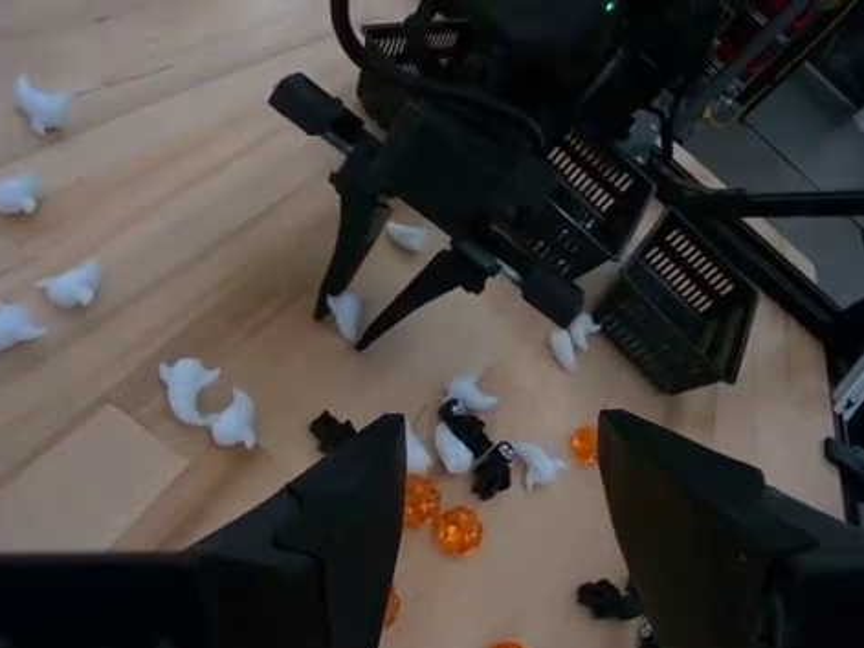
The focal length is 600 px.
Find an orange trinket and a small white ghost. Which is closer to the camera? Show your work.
Orange trinket: pixel (459, 524), depth ≈ 29.3 cm
Small white ghost: pixel (10, 327), depth ≈ 23.5 cm
Comparison: 23.5 < 29.3
Closer to the camera: small white ghost
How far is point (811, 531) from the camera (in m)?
0.066
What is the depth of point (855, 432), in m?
0.688
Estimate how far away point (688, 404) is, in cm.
46.4
